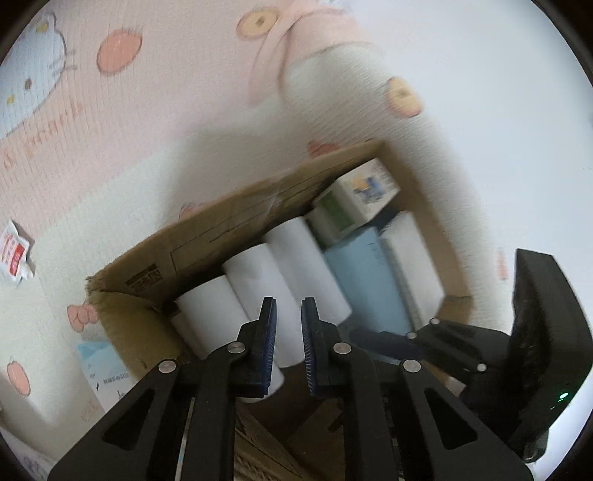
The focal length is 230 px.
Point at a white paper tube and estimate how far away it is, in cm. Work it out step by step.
Location: (293, 246)
Edges: (288, 285), (326, 265)
Apparent size = √((326 - 288)² + (285 - 265)²) = 43 px
Physical size ≈ 4.0 cm
Depth = focal length · physical size / apparent size = 230 · 4.0 / 43 = 21.4 cm
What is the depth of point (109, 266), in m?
0.080
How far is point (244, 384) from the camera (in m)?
0.066
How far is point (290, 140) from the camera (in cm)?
35.1
